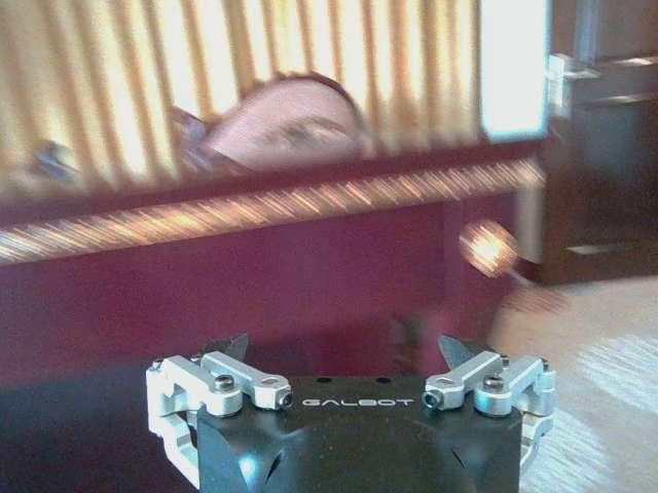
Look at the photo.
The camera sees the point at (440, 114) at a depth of 2.53 m.
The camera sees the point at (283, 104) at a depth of 1.81 m.
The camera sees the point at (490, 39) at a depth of 2.04 m.
